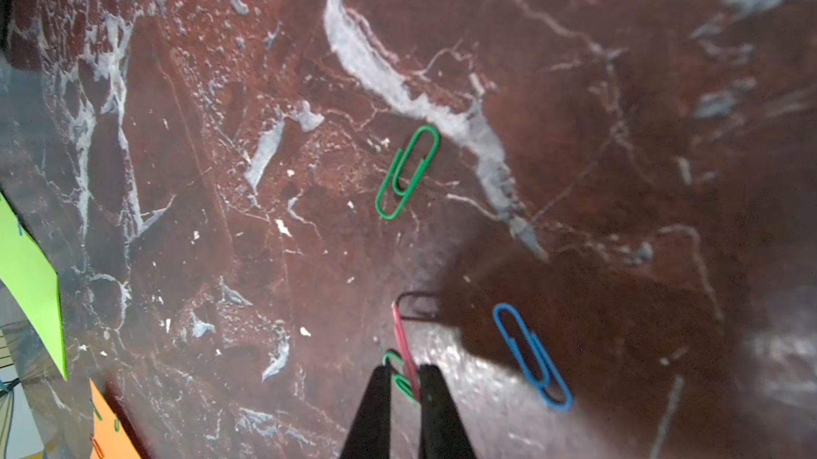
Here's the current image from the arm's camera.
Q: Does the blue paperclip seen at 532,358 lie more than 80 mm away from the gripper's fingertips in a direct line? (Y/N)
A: N
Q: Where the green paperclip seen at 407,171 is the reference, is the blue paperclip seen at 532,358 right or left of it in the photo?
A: right
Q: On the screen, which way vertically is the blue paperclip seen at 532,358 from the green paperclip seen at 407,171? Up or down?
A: down
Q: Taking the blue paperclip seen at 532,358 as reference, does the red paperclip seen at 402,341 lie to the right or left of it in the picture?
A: left
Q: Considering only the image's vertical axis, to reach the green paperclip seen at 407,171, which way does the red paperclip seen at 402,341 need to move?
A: up
